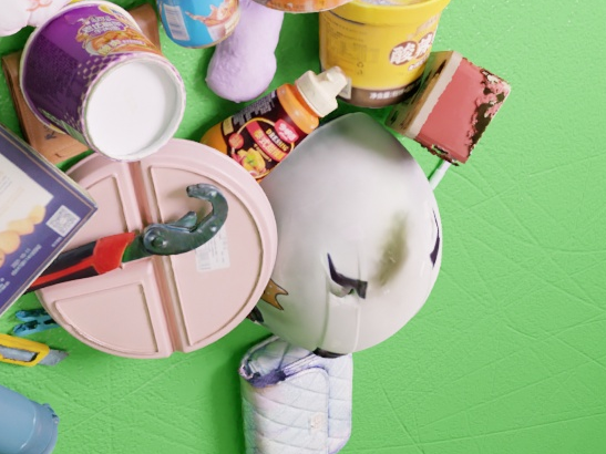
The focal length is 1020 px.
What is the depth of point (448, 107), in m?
0.909
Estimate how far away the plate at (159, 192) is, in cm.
91.5
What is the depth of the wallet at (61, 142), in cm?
83.5
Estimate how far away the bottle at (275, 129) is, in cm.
90.4
